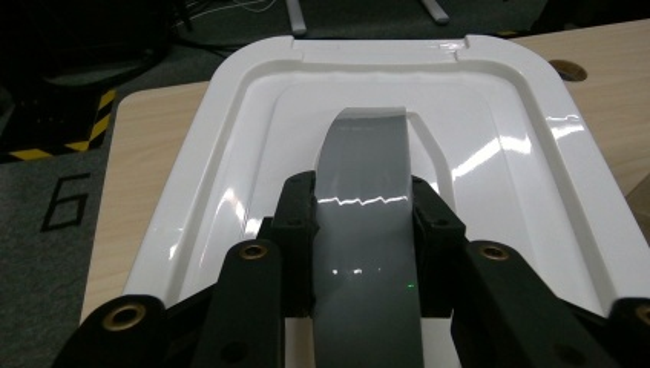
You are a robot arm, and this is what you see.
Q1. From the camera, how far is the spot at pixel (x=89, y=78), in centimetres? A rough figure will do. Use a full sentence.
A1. The distance between the camera and the spot at pixel (x=89, y=78) comes out to 144 cm.

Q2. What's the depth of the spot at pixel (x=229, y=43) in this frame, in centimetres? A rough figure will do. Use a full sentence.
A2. From the viewpoint of this photo, the spot at pixel (x=229, y=43) is 163 cm away.

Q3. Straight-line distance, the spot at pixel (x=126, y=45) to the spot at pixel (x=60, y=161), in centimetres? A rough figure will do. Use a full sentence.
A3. The distance separating the spot at pixel (x=126, y=45) and the spot at pixel (x=60, y=161) is roughly 62 cm.

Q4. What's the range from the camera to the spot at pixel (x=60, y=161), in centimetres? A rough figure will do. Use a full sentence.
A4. The camera is separated from the spot at pixel (x=60, y=161) by 117 cm.

